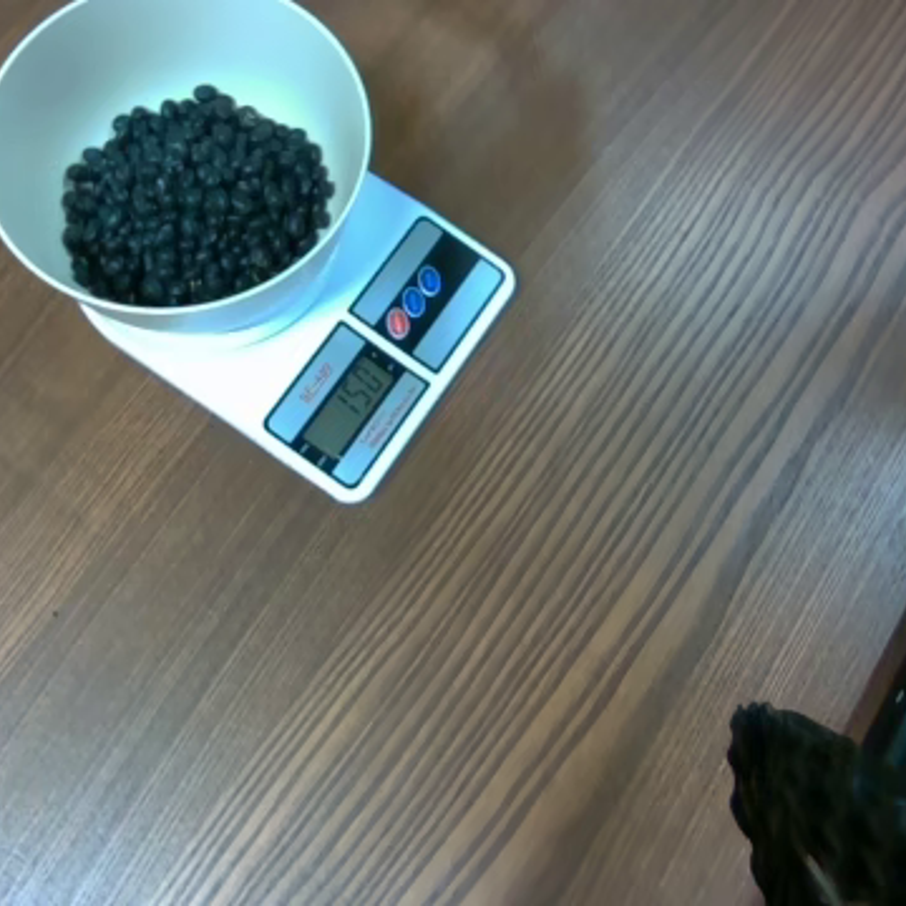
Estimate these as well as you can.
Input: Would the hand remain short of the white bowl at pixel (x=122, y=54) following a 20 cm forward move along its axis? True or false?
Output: true
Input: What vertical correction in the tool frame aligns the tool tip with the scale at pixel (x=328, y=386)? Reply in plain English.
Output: The up/down offset of the scale at pixel (x=328, y=386) from the tool axis, in gripper coordinates, is 7.5 cm down.
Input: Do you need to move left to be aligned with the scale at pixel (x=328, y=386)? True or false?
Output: true
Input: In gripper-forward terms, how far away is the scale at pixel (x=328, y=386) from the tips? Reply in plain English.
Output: The fingertips would draw even with the scale at pixel (x=328, y=386) after a forward move of 30.7 cm.
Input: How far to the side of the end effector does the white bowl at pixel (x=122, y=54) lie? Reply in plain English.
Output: Relative to the jaws, the side-to-side position of the white bowl at pixel (x=122, y=54) is 12.1 cm to the left.
